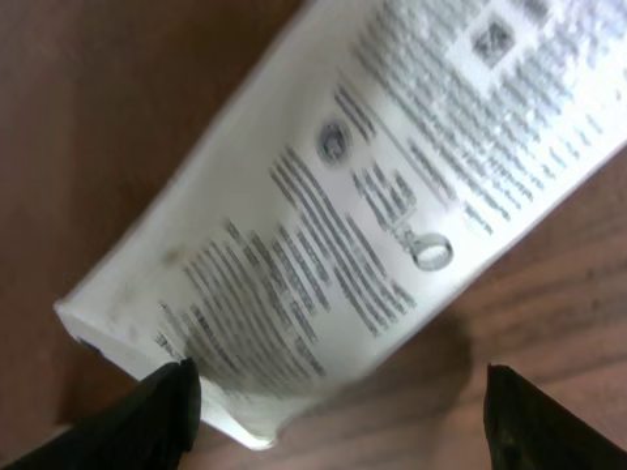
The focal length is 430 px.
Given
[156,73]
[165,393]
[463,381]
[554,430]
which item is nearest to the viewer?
[554,430]

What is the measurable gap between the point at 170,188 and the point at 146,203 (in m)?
0.016

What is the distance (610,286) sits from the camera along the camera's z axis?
0.092m

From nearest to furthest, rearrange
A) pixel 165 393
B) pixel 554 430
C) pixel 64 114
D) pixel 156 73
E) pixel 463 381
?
pixel 554 430 < pixel 165 393 < pixel 463 381 < pixel 156 73 < pixel 64 114

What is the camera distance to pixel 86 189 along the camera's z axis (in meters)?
0.159

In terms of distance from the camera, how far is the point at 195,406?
104 mm

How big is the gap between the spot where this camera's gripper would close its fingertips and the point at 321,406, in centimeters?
3.9

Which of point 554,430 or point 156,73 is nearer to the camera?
point 554,430

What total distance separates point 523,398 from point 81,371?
0.170 metres

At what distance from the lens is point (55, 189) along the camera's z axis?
16.7cm

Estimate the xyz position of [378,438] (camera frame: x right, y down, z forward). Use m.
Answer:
(0.019, 0.059, 0.123)

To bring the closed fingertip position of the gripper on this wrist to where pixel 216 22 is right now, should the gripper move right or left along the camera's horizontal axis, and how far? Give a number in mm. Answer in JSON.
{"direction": "left", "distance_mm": 32}

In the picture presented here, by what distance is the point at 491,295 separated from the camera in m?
0.103

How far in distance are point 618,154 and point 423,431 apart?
0.278ft

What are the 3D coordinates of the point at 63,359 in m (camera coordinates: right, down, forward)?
(-0.105, 0.052, 0.181)

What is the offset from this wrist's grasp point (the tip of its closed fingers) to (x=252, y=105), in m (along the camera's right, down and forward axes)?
(-0.020, -0.070, 0.021)

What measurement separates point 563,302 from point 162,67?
13.3cm

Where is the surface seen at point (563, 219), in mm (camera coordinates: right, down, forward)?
(57, -3, 94)

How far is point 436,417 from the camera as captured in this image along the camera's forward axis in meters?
0.114

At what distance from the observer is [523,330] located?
0.101 m

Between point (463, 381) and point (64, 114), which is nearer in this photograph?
point (463, 381)

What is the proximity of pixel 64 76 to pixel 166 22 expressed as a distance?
0.051m

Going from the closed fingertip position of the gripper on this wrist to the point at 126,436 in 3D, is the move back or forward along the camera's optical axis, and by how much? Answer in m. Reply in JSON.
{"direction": "back", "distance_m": 0.024}

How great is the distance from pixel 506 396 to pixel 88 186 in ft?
0.497

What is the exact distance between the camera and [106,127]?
0.150m

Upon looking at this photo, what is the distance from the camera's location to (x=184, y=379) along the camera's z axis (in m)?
0.097

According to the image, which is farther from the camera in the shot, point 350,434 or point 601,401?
point 350,434
